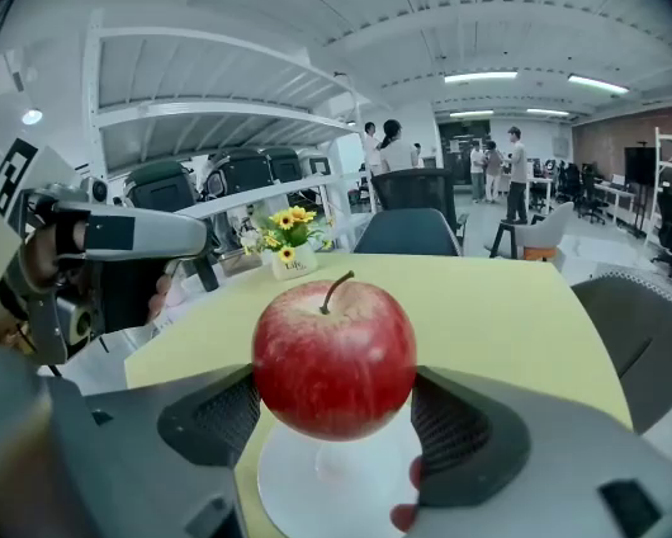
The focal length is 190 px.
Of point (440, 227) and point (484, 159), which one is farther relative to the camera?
point (484, 159)

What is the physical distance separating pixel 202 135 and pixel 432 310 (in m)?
1.337

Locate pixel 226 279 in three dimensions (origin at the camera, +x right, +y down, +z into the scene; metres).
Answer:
(-0.551, 0.052, 0.882)

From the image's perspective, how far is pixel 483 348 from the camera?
0.199 metres

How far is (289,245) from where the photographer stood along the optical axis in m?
0.456

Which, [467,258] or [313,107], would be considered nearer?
[467,258]

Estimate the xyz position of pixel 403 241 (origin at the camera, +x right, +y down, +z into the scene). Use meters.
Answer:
(0.265, -0.108, 0.725)

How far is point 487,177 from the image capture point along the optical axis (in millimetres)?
3811

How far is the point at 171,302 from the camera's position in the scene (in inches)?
27.82

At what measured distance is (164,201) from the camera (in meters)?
0.601

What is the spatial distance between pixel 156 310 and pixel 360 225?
1.719 m

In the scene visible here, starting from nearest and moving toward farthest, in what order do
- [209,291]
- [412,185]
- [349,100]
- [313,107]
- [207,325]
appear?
1. [207,325]
2. [209,291]
3. [412,185]
4. [313,107]
5. [349,100]

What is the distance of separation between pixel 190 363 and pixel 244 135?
138.3 cm

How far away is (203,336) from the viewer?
33.5cm

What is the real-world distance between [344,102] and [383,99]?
2.952 feet

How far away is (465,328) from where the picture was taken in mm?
237

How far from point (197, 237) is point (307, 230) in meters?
0.370

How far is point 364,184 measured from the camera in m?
5.328

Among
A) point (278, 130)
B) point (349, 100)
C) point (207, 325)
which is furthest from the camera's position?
point (349, 100)

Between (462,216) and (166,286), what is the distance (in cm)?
146.2

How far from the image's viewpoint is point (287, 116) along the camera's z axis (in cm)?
92.1

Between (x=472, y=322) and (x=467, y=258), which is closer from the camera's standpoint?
(x=472, y=322)

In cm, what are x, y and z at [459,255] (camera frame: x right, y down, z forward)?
(43.6, -4.9, 61.1)
